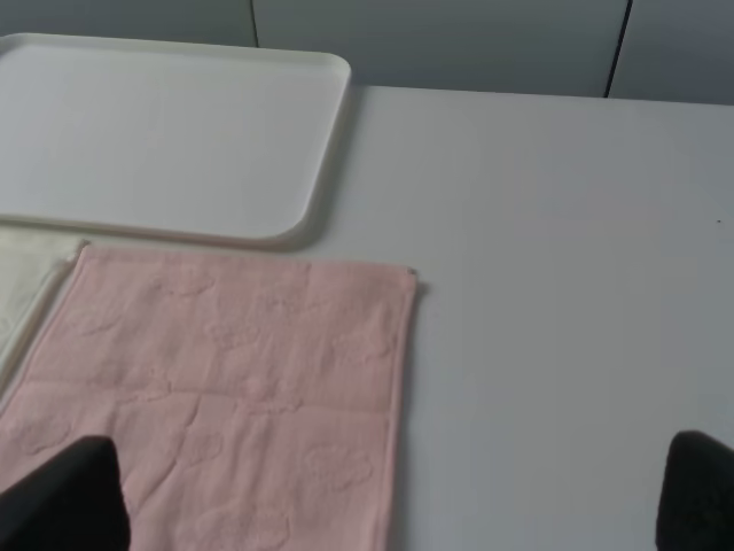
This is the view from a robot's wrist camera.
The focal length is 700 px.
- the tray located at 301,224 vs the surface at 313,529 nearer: the surface at 313,529
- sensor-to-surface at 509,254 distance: 49.1cm
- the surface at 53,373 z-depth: 42.6cm
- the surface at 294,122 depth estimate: 59.4cm
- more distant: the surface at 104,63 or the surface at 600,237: the surface at 104,63
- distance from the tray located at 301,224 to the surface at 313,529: 22.4cm
